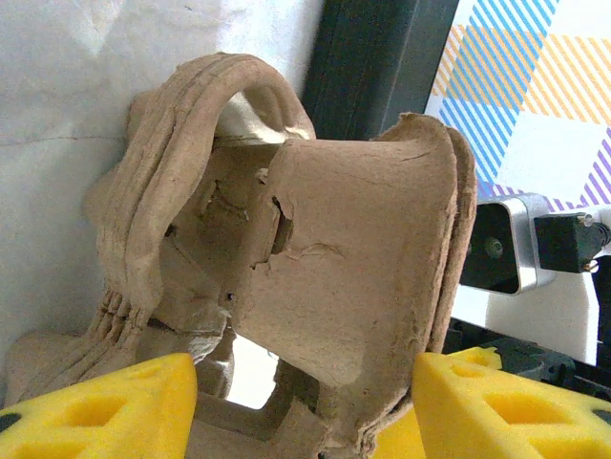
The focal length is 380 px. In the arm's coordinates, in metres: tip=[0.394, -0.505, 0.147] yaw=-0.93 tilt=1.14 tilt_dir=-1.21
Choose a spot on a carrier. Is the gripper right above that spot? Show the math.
Carrier: pixel (353, 258)
Where the gripper would land: (2, 238)
Error right in the image ~ 0.029 m
Error up in the image ~ 0.014 m (measured in the arm's xy plane; from this camera angle, the point appears below the landing spot)
Image right, in the arm's axes = (cos(yaw), sin(yaw)) = (cos(-0.93), sin(-0.93)) = (0.598, -0.802)
Image up, in the arm's axes = (-sin(yaw), cos(yaw)) = (0.802, 0.598)
Move = error right * image right + error up * image up = 0.029 * (0.598, -0.802) + 0.014 * (0.802, 0.598) = (0.029, -0.015) m
Target = tip + move = (0.394, -0.505) + (0.029, -0.015) = (0.423, -0.520) m
Length of the move = sqrt(0.029**2 + (-0.015)**2) = 0.033 m
Lined up (within 0.02 m)? 0.033 >= 0.02, so no
